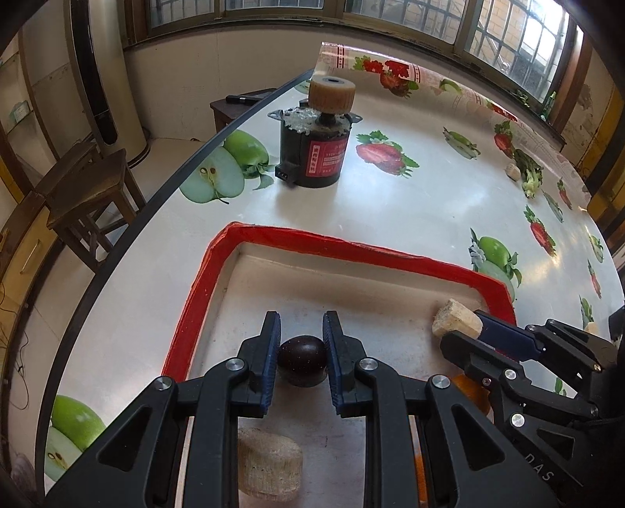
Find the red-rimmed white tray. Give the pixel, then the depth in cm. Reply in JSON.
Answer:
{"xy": [313, 240], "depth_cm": 13.6}

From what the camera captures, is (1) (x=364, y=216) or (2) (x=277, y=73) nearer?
(1) (x=364, y=216)

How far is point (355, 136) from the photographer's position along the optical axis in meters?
0.260

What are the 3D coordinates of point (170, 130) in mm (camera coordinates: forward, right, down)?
(1459, -986, -958)

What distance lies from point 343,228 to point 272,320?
101mm

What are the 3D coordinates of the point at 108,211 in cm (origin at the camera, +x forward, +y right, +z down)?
(108.8, -115.2, -27.0)

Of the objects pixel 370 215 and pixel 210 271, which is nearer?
pixel 210 271

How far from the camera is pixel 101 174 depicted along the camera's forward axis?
0.623 m

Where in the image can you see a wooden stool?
[84, 195]

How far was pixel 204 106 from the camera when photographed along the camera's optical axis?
1243 millimetres

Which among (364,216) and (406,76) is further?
(406,76)

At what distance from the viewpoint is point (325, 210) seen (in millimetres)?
190

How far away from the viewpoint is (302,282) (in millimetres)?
151

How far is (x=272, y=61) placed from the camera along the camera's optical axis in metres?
0.937

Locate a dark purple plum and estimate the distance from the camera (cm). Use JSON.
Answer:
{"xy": [302, 360], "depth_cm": 9.8}

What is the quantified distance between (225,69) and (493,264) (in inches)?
58.24

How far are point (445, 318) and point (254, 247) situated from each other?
0.126 meters

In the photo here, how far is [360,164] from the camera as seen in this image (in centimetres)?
22.8

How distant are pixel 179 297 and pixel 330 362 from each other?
3.91 inches

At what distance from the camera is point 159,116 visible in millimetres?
1344
